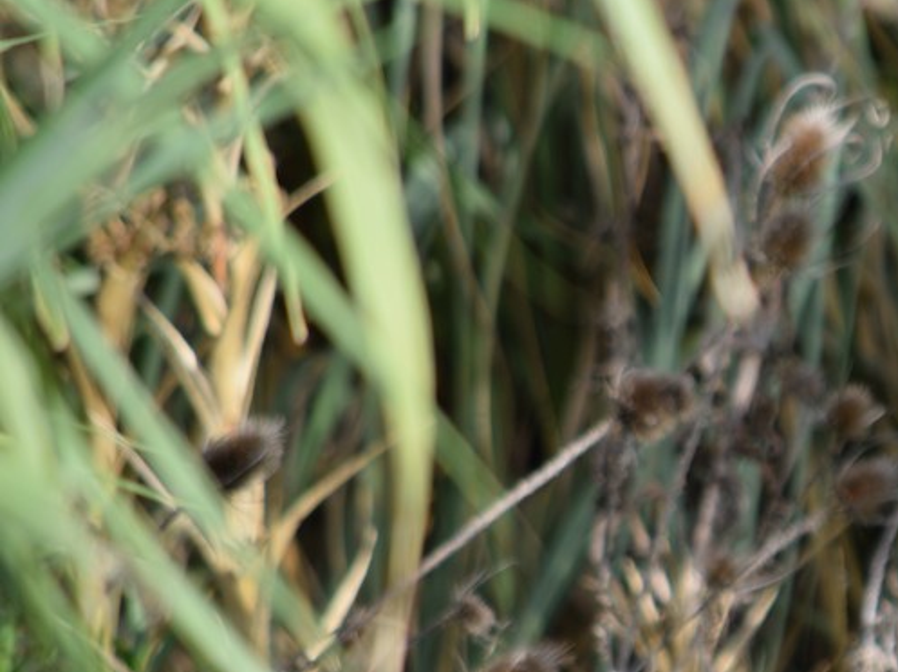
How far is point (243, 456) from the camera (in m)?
15.045
